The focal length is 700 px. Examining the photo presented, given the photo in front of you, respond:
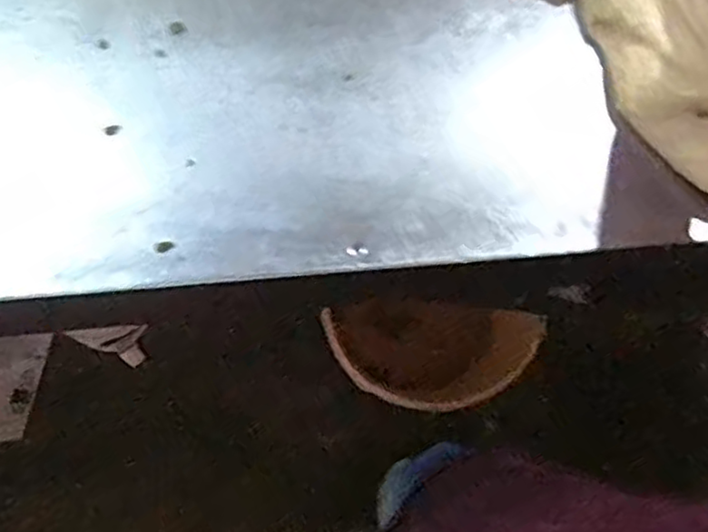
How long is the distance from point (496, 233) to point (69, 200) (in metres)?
0.337

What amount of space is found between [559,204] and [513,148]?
5.8cm

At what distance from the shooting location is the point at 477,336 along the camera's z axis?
3.505ft

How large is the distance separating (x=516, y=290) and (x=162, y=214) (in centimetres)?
62.5

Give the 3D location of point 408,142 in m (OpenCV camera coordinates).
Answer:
(0.043, -0.097, 0.559)

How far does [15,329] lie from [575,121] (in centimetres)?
100.0

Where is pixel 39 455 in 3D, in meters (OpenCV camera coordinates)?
(-0.563, 0.340, 1.225)

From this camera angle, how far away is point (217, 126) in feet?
1.803

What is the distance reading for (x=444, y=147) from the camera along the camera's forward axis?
56.2 cm

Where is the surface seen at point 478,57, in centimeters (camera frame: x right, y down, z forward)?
(10.2, -17.0, 57.8)

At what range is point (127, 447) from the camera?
1.287 metres

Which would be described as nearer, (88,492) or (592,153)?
(592,153)

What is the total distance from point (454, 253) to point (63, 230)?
0.305 m

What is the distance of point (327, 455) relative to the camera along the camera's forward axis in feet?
4.333

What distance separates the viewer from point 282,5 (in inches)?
22.72

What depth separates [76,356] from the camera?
48.90 inches

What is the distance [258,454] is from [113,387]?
298 mm

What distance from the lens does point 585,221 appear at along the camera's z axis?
1.802 feet

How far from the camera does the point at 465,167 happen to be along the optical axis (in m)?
0.560
